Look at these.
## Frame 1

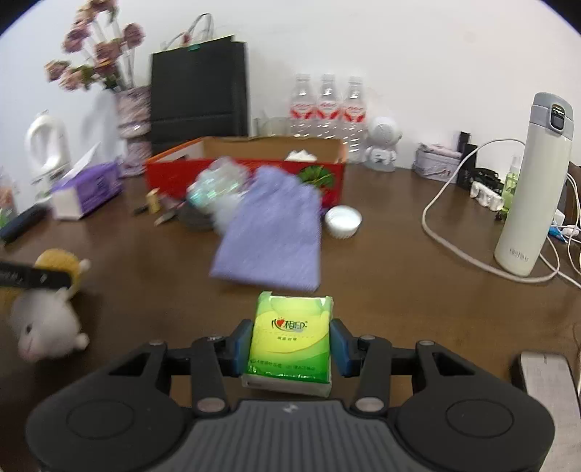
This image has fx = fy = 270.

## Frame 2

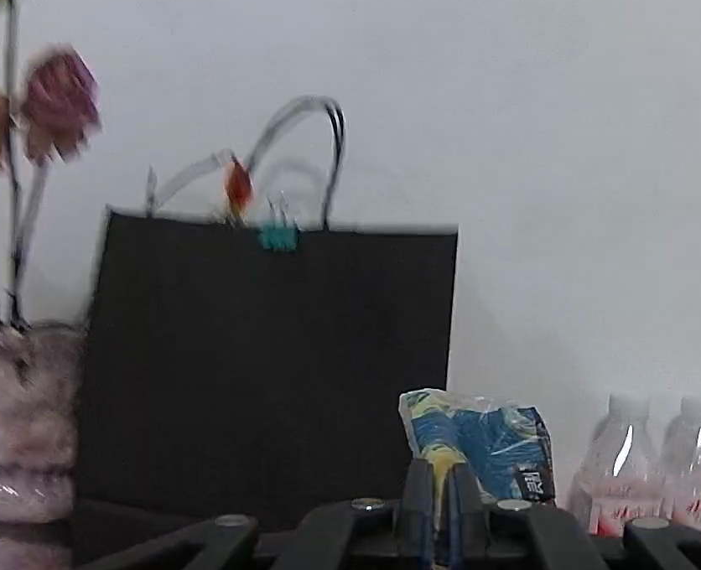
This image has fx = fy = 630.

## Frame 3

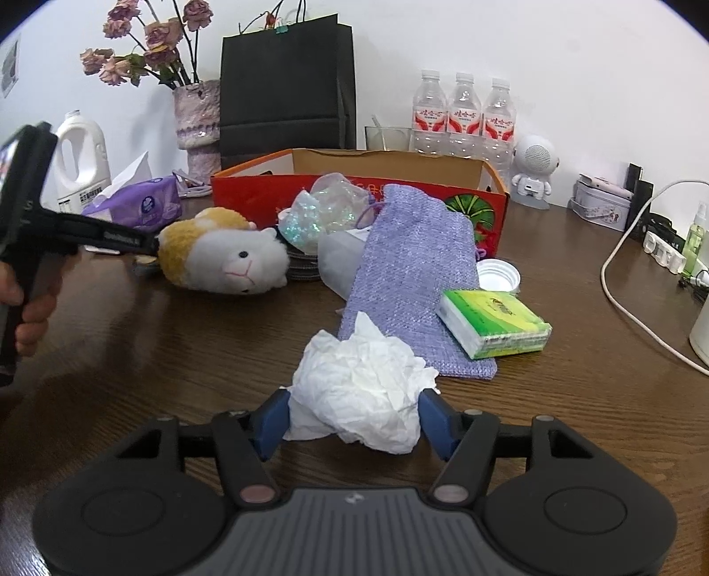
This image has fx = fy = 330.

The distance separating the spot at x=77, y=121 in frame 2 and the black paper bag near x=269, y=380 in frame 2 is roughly 20.9 centimeters.
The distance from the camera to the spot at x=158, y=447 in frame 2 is 39.0 centimeters.
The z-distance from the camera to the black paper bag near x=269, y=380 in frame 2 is 39.0 centimeters.
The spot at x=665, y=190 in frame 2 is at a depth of 46.9 centimeters.
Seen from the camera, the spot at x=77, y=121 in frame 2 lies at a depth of 36.8 centimeters.
